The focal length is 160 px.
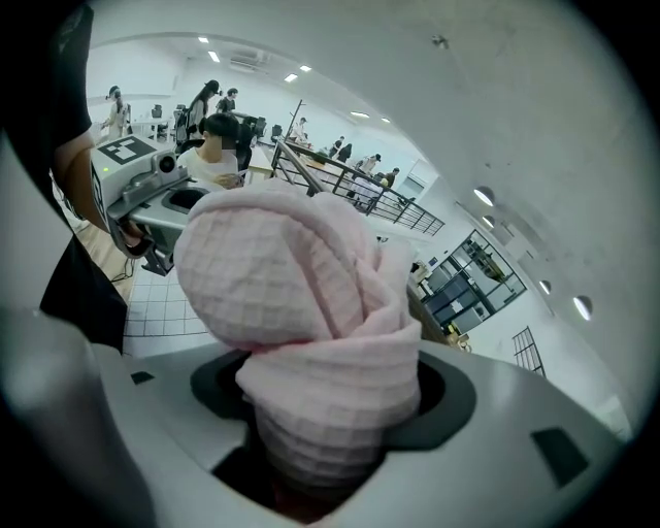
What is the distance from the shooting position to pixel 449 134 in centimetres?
226.0

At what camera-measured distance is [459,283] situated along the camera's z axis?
234.28 inches

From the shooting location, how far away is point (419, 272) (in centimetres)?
697.6

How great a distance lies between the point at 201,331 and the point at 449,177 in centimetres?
588.4

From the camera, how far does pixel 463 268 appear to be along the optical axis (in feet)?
18.81

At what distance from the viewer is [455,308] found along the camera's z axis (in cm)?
614.6

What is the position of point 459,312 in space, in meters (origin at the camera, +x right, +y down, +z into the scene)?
(6.267, 2.623, 5.972)

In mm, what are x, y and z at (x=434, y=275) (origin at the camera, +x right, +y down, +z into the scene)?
(5173, 836, 6769)

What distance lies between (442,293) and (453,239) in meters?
2.68

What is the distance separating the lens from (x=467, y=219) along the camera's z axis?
17.007 ft

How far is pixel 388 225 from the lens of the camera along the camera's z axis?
4.50 meters

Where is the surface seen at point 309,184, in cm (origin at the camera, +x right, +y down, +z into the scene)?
(-15.1, -55.7, 107.3)

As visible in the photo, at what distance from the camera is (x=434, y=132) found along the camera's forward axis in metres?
2.28

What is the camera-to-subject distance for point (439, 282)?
6.61 metres
